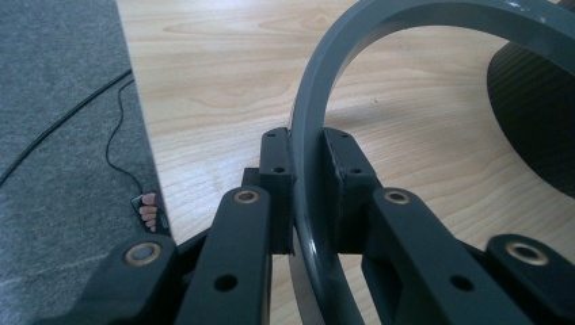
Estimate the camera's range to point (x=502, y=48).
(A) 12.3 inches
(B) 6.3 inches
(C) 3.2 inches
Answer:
A
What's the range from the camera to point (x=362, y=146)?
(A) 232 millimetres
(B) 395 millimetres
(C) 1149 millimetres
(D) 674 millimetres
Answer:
A
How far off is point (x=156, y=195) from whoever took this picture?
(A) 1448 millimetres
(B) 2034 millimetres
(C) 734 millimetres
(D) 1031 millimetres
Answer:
C
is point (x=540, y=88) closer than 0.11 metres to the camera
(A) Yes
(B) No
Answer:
B
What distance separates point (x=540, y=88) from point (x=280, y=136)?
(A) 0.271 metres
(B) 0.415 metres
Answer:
A
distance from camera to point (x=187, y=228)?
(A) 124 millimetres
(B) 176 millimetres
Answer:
B
